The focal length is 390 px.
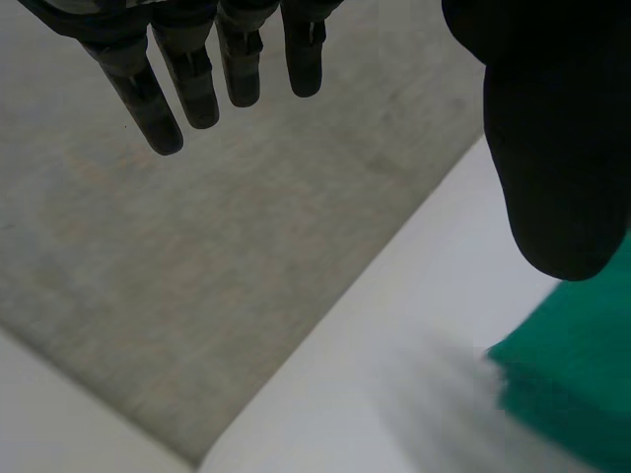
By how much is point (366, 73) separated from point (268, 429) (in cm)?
58.3

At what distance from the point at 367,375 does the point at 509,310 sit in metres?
0.17

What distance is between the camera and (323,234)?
66.9cm

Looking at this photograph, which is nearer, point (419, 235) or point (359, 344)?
point (359, 344)

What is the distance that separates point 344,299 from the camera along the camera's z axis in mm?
658

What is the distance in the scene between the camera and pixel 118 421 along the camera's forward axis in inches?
23.48

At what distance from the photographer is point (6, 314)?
0.59m

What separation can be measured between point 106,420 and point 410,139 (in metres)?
0.67

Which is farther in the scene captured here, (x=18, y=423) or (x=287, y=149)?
(x=287, y=149)

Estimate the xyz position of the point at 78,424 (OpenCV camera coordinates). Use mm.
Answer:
(-331, 257, 532)

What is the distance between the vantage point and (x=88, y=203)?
0.60 meters

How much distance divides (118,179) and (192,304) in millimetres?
229

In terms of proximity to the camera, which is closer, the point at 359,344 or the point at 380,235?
the point at 359,344

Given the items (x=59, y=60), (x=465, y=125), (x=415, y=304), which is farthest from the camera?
(x=465, y=125)

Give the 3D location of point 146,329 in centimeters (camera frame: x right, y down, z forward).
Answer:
(-27.6, 14.6, 62.5)

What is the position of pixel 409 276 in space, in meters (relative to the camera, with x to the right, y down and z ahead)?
(0.126, 0.049, 0.522)

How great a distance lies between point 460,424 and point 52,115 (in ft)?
2.20

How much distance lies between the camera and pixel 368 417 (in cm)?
36.7

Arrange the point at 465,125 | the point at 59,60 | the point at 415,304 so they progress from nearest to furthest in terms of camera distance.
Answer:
1. the point at 415,304
2. the point at 59,60
3. the point at 465,125

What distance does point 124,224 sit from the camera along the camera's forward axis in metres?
0.61

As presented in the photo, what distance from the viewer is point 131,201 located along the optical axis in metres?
0.61

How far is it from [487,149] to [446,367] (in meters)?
0.43

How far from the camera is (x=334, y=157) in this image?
66.4 cm
